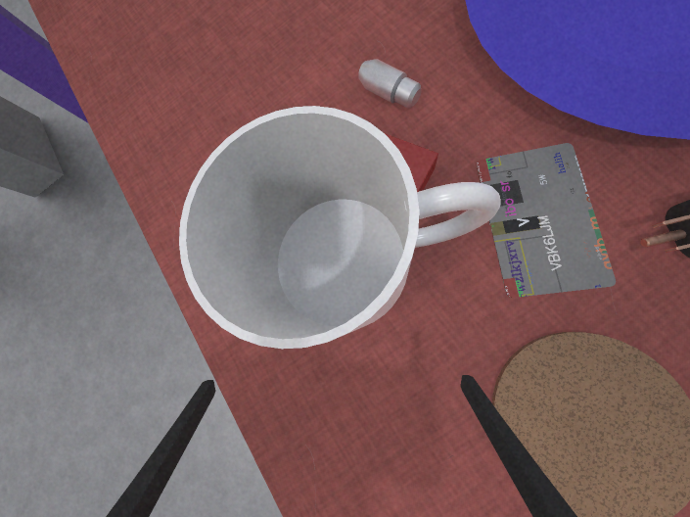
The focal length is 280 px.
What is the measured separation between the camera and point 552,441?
136 millimetres

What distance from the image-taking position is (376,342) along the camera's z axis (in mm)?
164

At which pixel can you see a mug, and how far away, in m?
[311,226], 0.182 m

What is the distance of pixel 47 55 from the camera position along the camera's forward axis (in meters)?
0.825

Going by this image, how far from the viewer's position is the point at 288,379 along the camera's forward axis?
6.68 inches

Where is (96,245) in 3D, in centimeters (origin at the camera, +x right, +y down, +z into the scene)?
(-92.1, -4.8, 101.3)

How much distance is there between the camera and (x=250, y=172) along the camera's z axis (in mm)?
125

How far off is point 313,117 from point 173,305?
997 mm

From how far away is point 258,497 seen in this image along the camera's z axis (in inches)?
29.33

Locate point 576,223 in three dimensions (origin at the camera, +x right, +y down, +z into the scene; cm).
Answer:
(13.0, -1.9, 15.6)

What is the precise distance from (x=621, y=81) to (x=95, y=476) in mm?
1391

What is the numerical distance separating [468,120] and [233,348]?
0.213 meters

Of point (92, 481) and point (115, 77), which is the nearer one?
point (115, 77)

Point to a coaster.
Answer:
(602, 426)

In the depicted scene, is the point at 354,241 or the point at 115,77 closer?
the point at 354,241

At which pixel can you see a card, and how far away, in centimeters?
(545, 223), 15.9 centimeters

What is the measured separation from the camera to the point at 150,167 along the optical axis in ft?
0.728

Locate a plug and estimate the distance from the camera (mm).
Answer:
(389, 82), 177 mm

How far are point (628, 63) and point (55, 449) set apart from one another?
151.6 cm

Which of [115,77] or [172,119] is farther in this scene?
[115,77]

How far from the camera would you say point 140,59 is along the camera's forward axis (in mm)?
248
